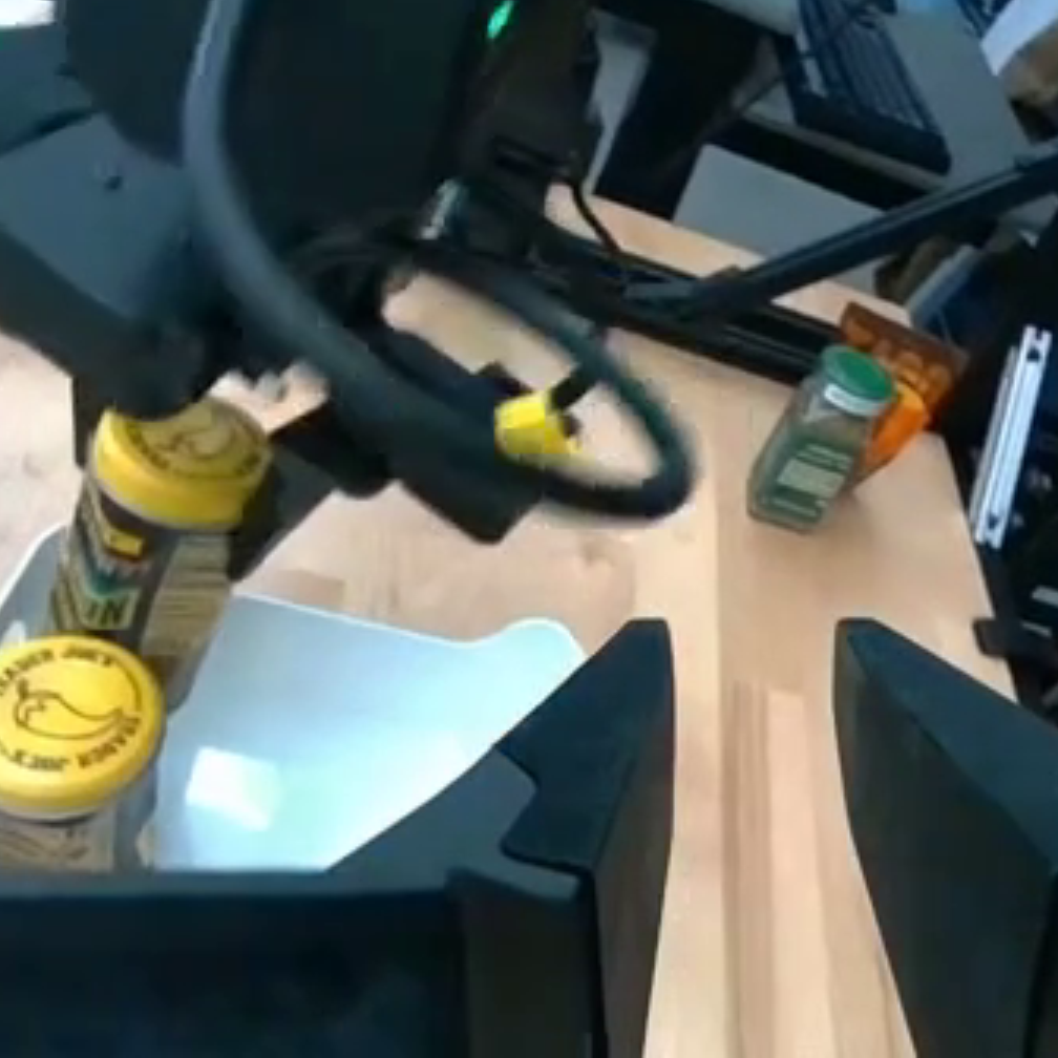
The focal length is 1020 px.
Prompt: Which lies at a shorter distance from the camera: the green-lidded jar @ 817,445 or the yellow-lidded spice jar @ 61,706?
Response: the yellow-lidded spice jar

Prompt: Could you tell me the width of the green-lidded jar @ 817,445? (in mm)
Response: about 50 millimetres

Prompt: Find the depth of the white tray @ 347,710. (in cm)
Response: about 42.3 centimetres

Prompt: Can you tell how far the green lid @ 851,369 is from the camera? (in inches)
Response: about 22.2 inches

